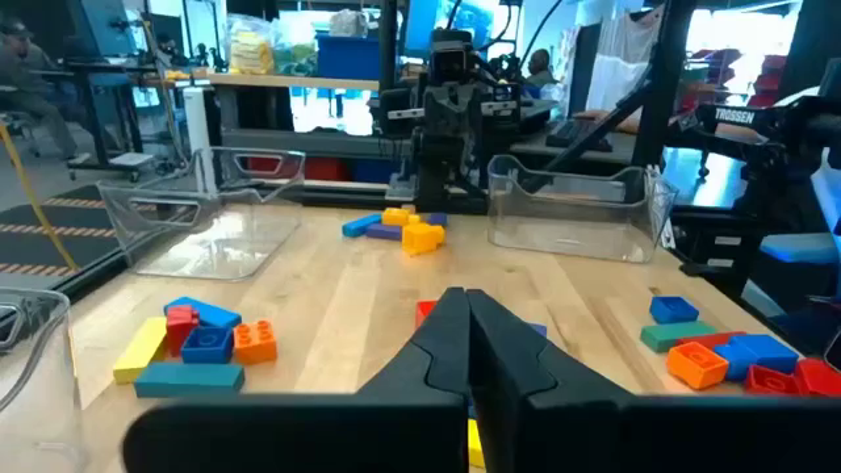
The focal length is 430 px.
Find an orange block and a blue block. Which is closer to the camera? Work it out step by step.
Orange block: pixel (697, 365), depth ≈ 34.3 cm
Blue block: pixel (171, 380), depth ≈ 31.1 cm
Depths: 31.1 < 34.3
Answer: blue block
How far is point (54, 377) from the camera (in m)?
0.24
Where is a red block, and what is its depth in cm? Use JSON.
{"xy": [769, 381], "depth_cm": 33.9}
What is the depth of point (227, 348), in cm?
34.6
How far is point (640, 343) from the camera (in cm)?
40.0
